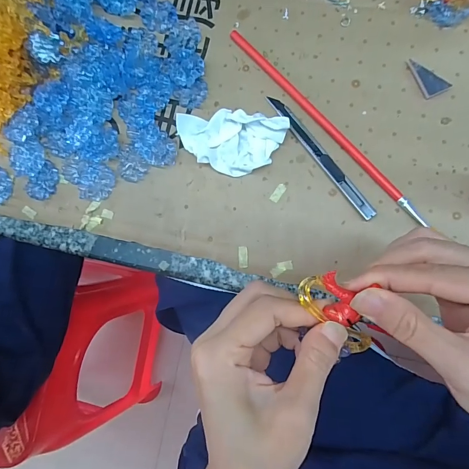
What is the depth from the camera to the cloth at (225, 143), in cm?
30.1
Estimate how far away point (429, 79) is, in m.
0.289
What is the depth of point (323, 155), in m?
0.293
